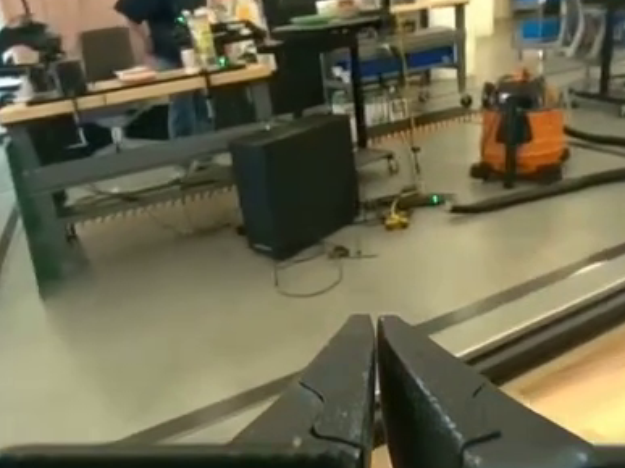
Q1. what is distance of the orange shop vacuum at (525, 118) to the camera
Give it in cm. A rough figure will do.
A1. 270 cm

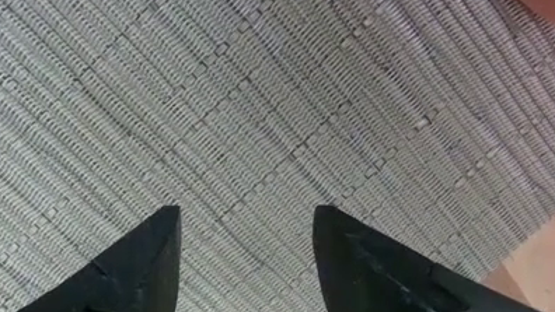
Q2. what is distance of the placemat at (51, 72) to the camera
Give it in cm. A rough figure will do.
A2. 11 cm

